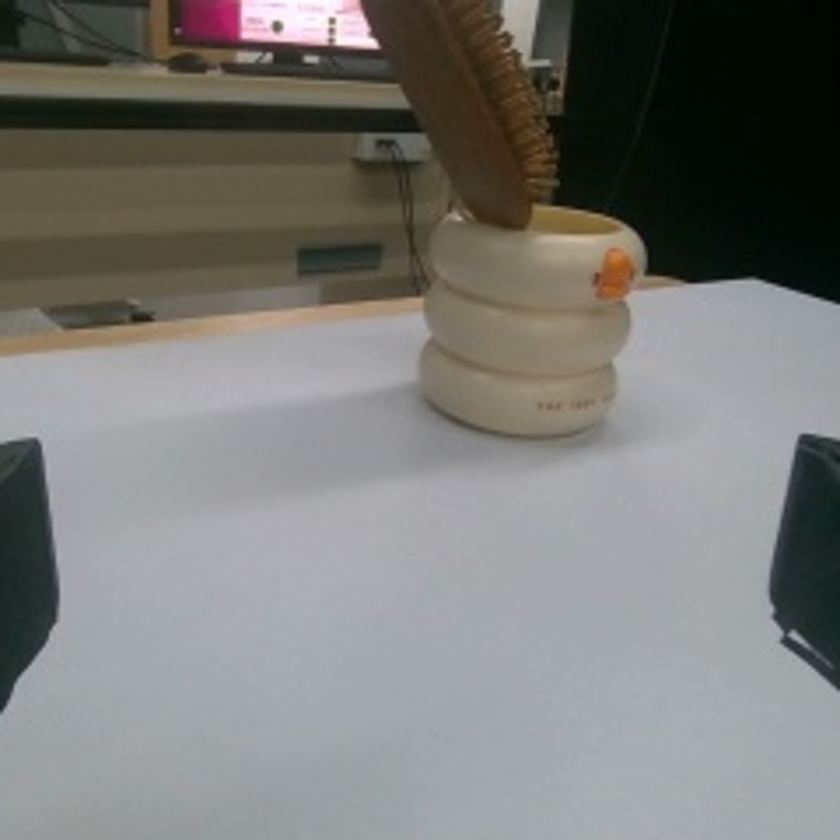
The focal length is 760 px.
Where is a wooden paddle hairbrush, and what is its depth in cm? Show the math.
Position in the image: (446, 40)
Edge pixels: (424, 124), (524, 74)
Apparent size = √((524 - 424)² + (124 - 74)²) = 112 px
Real size ≈ 4.6 cm
Distance from the camera = focal length × real size / apparent size = 760 × 4.6 / 112 = 31.2 cm
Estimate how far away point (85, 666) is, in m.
0.22
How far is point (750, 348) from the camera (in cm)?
52.6
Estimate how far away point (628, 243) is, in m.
0.34
